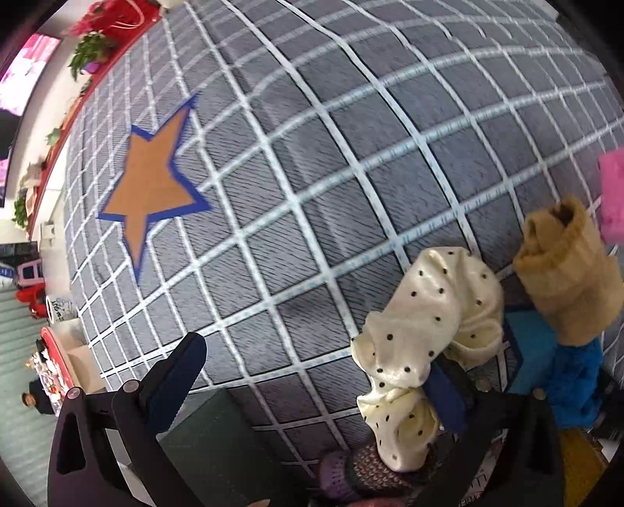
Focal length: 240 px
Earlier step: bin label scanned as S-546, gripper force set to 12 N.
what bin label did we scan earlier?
S-546
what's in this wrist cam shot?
A dark two-jaw gripper over a grey surface with white grid lines, with a star-shaped piece on it and several bunched fabric items at the lower right.
From the grey grid mat near (312, 155), how far is the orange star marker near (152, 187), in cm? Answer in JSON.
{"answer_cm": 12.1}
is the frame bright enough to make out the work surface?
Yes, the lighting is good and the surface pattern is easy to see.
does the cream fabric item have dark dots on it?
Yes, small dark dots.
